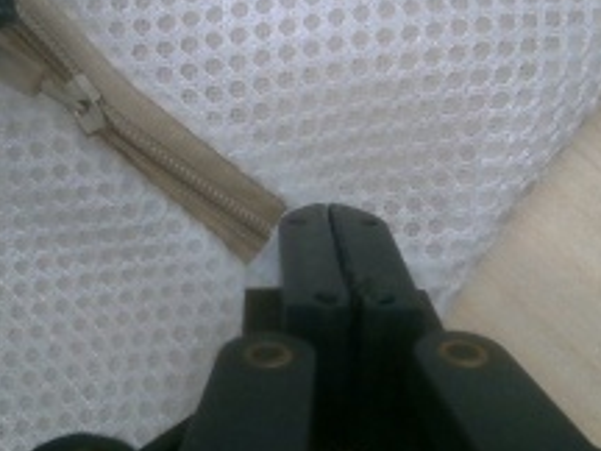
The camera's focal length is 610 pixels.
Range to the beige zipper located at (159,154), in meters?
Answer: Approximately 0.108 meters.
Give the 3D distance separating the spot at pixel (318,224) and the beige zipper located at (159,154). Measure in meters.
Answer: Approximately 0.037 meters.
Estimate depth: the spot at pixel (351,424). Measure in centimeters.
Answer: Approximately 7.2 centimeters.
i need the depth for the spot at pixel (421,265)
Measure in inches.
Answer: Approximately 3.9 inches.
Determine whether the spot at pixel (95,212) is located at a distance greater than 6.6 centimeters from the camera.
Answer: Yes.
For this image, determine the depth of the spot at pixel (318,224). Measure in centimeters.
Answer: Approximately 8.9 centimeters.
